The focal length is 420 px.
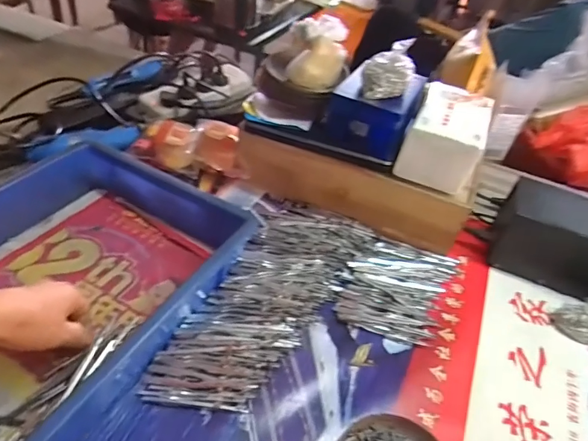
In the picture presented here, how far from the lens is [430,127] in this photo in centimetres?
50.7

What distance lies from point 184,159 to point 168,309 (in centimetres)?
30.1

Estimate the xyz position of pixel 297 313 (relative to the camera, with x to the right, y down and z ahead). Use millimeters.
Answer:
(5, 108, 494)

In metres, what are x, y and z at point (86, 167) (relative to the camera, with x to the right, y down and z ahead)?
(-0.294, -0.075, 0.600)

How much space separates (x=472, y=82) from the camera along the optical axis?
0.729m

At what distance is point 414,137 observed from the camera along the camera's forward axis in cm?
52.1

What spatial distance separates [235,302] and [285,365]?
93 millimetres

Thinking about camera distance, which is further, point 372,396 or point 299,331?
point 299,331

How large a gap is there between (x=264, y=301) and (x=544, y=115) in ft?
2.387

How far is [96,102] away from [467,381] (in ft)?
2.312

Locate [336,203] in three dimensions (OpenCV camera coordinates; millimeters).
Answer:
(63, -26, 630)

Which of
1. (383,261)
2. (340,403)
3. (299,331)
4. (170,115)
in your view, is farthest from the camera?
(170,115)

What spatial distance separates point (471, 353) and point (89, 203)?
0.538 metres

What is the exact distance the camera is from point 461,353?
0.493 m

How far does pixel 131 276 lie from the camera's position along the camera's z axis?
0.514 meters

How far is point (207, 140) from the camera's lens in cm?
63.9

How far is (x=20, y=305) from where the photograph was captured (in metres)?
0.338

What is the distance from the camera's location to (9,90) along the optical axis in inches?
33.39

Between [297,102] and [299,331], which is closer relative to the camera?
[299,331]

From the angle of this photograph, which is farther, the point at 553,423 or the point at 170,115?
the point at 170,115

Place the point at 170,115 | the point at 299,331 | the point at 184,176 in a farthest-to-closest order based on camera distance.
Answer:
the point at 170,115 > the point at 184,176 > the point at 299,331

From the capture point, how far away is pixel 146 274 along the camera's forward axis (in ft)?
1.708

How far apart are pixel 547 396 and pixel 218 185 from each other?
1.673 feet
